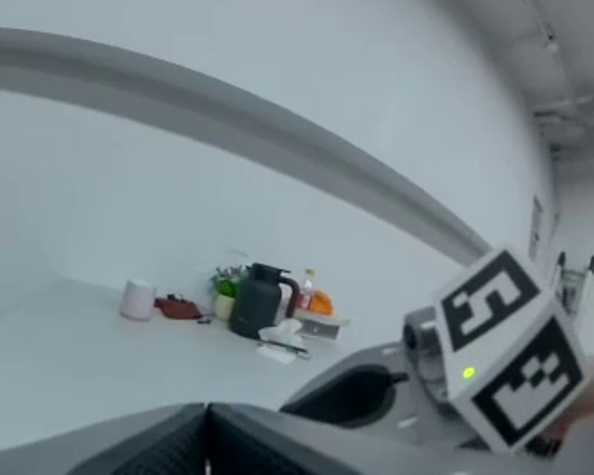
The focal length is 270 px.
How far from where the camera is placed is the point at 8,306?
1.676 feet

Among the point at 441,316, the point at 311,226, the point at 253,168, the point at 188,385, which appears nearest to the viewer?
the point at 441,316

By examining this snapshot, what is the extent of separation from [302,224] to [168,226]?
1.652 ft

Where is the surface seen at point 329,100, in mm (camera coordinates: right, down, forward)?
(130, -471, 948)

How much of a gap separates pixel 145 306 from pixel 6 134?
0.72m

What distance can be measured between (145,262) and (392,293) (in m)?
1.15

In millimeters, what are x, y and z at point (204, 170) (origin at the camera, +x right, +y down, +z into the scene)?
(-294, -230, 867)

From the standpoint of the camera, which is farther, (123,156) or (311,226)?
(311,226)

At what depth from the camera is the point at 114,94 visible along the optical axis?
0.69m

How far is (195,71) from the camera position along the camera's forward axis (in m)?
0.70

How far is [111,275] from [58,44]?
75.1 cm

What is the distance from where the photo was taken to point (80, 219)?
2.132 ft

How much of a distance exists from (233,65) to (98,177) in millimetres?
542

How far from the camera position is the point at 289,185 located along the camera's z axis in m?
1.04

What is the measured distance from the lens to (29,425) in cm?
14.3

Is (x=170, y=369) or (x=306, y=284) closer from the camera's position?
(x=170, y=369)

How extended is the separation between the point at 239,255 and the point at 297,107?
0.53 metres

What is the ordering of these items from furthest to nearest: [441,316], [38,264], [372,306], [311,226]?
[372,306] → [311,226] → [38,264] → [441,316]

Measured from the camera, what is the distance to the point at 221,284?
0.84 meters

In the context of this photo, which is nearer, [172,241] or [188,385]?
[188,385]

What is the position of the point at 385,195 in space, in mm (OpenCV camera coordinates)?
(407, -190, 1314)

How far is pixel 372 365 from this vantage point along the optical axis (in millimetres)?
201

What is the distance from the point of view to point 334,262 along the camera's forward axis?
117.3 cm
